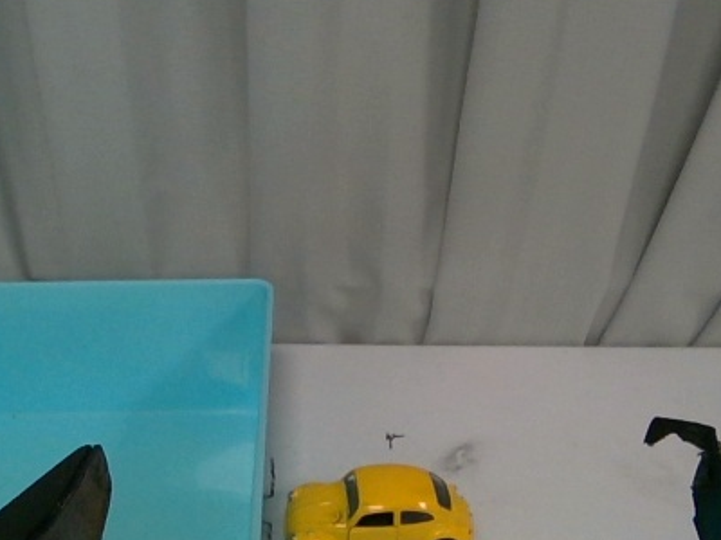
Where is the toy seen at (388, 510) relative to my fingertips, in my own frame (cm)? -> The fingertips will meet the toy seen at (388, 510) after a gripper-frame move of 2.7 cm to the right, 22.0 cm down and 19.9 cm forward.
